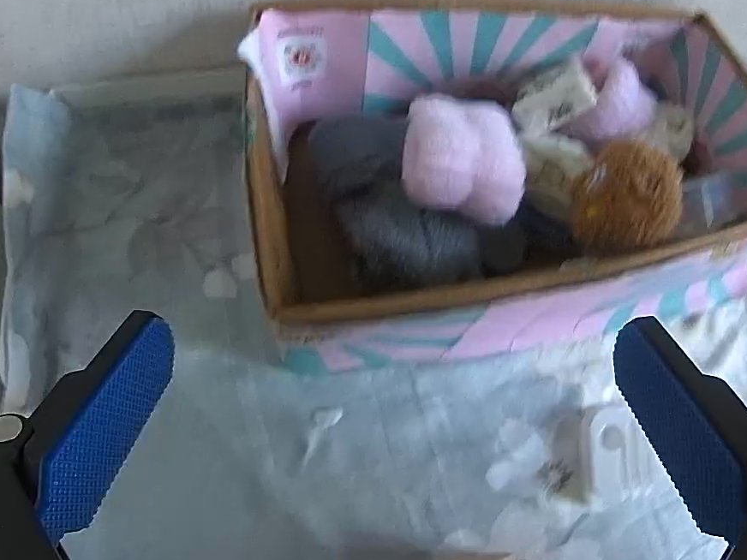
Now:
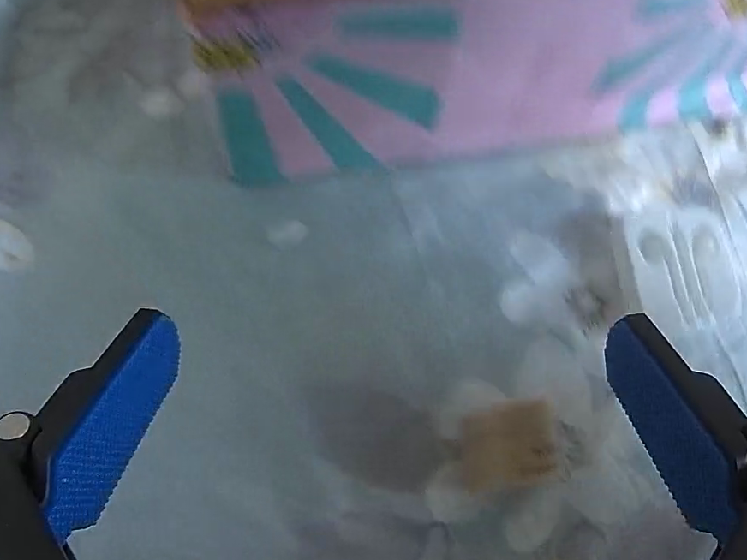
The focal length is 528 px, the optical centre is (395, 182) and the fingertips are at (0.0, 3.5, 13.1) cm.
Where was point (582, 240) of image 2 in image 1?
[557, 426]
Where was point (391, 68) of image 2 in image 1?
[425, 333]
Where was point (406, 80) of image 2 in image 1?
[435, 336]
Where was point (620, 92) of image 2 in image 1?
[609, 310]
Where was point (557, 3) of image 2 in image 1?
[563, 298]
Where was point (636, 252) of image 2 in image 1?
[598, 441]
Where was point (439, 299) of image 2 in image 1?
[442, 470]
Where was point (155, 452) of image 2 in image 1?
out of view
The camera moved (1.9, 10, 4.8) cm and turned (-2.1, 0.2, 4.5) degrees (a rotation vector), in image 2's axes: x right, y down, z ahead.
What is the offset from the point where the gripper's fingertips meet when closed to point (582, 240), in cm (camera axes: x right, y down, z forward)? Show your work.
Same point in image 1: (557, 426)
Lens distortion: too large to triangulate
Estimated depth ≈ 24.3 cm
Right of the camera ≈ 9.1 cm
Down from the camera ≈ 2.8 cm
Offset = (right, down, depth) - fingertips = (9.1, 2.8, 24.3) - (0.0, 3.5, 13.1) = (9.1, -0.7, 11.2) cm
Between the fingers? no
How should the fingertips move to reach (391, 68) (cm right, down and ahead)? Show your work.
Same point in image 1: (425, 333)
Lens distortion: small
Without the rotation = (425, 333) rotated by (2.1, -0.2, -4.5) degrees = (434, 310)
Parallax in y = 310 - 68 = 242 px
Pixels from centre = 310 - 182 = 128 px
Depth = (focal length * move down - pixels from centre * move ahead) / parallax = (528 * 10 - 128 * 4.8) / 242 = (5280 - 614.4) / 242 = 4665.6 / 242 = 19.3 cm
Right of the camera = (x - centre x) * depth / focal length = (391 - 395) * 19.3 / 528 = -0.1 cm
Down from the camera = (y - centre y) * depth / focal length = (68 - 182) * 19.3 / 528 = -4.2 cm
Offset = (right, down, depth) - fingertips = (-0.1, -4.2, 19.3) - (0.0, 3.5, 13.1) = (-0.1, -7.7, 6.2) cm
Between the fingers? no
